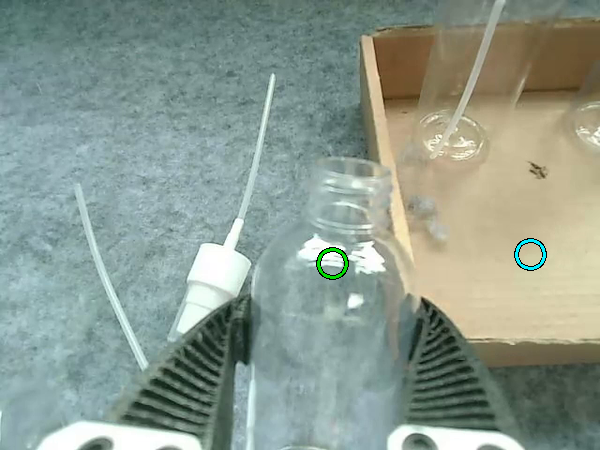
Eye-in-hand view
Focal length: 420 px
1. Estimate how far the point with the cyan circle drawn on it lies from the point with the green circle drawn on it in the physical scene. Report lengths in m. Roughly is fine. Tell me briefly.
~0.13 metres
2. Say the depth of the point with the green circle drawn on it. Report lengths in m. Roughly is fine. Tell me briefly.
Close to 0.10 metres.
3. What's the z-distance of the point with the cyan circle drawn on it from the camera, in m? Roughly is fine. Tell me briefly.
About 0.19 metres.
